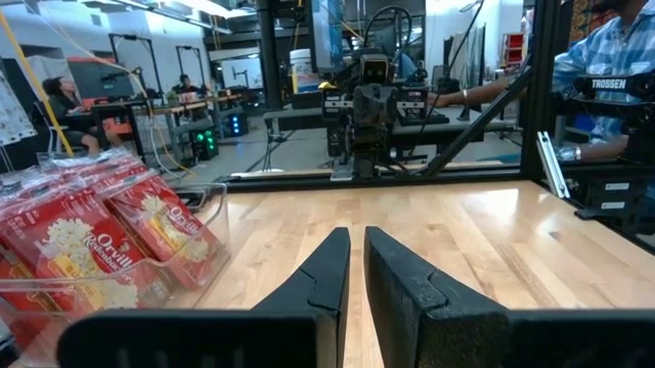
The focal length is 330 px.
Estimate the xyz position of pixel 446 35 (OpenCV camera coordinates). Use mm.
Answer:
(1642, -2149, 4645)

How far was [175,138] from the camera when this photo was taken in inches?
187.17

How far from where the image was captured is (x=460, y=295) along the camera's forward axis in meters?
0.06

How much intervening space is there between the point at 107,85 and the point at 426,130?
4596mm

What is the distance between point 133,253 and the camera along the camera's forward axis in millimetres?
386

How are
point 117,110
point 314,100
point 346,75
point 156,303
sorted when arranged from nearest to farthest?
point 156,303 < point 346,75 < point 314,100 < point 117,110

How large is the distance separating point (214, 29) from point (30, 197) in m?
5.49

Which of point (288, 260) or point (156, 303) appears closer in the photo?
point (156, 303)

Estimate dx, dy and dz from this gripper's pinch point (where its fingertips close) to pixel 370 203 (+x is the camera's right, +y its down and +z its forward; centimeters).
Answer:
(7.1, 1.4, 55.3)

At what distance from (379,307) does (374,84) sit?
0.54 metres

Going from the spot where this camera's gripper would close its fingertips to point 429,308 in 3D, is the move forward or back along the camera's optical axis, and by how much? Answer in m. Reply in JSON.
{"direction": "back", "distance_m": 0.051}

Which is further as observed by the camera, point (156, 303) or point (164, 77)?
point (164, 77)

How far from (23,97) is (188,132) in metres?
2.73

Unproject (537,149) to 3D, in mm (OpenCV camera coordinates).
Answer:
(439, -80, 696)

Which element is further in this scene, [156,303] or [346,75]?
[346,75]

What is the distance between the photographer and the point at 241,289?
1.369 ft

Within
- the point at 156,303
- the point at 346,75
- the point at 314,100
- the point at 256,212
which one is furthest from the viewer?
the point at 314,100

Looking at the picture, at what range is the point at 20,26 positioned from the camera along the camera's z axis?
13.691ft

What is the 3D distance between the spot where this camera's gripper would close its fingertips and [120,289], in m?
0.34

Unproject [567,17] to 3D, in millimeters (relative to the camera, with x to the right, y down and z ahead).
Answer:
(467, -334, 646)

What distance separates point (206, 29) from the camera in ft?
16.67

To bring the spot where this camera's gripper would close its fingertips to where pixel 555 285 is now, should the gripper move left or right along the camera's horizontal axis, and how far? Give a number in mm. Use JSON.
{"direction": "right", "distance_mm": 246}

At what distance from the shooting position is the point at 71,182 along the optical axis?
36.2 centimetres

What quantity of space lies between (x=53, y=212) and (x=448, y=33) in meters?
5.21

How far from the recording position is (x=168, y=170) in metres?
4.53

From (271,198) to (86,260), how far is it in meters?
0.42

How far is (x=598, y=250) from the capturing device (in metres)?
0.43
